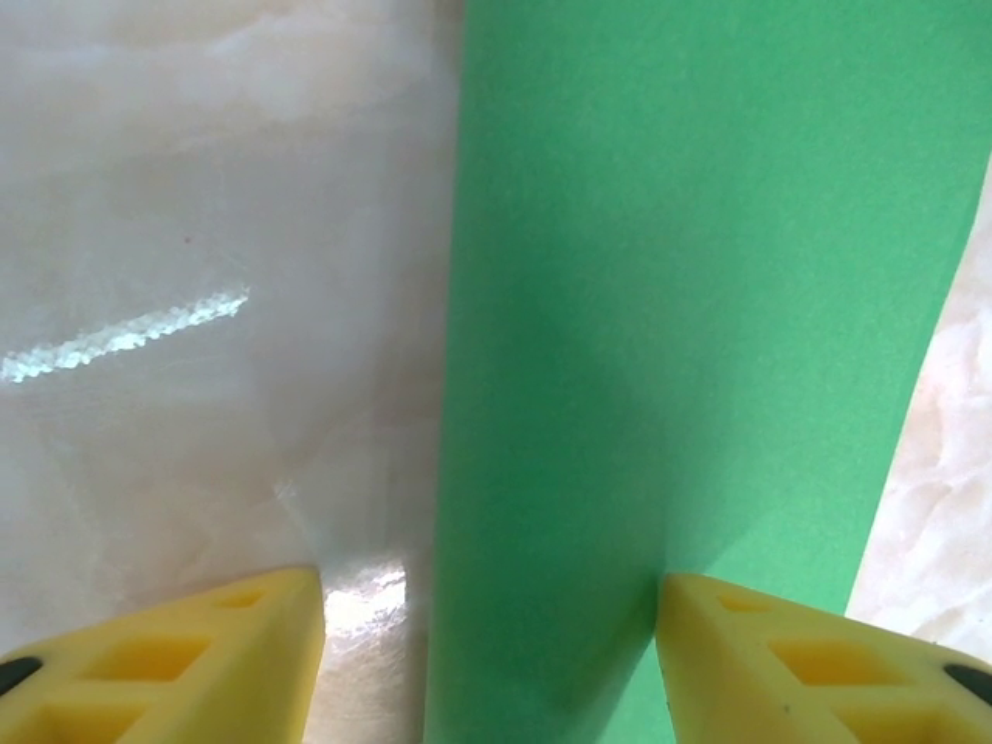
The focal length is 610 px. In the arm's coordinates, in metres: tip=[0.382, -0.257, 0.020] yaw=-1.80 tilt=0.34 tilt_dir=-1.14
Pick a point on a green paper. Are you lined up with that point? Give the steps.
Green paper: at (718, 197)
Spot straight below the gripper: (486, 590)
Offset right in the picture ≈ 0.034 m
Offset up in the picture ≈ 0.060 m
Picture right, in the arm's axes = (cos(yaw), sin(yaw)) = (cos(-1.80), sin(-1.80)) = (-0.227, -0.974)
Picture up, in the arm's axes = (-sin(yaw), cos(yaw)) = (0.974, -0.227)
Move = offset right × picture right + offset up × picture up = 0.034 × (-0.227, -0.974) + 0.060 × (0.974, -0.227) = (0.051, -0.047) m
New position = tip + move = (0.382, -0.257) + (0.051, -0.047) = (0.433, -0.304) m
Distance to move = √(0.051² + (-0.047)²) = 0.069 m
Lined up (within 0.02 m)? 0.069 ≥ 0.02, so no
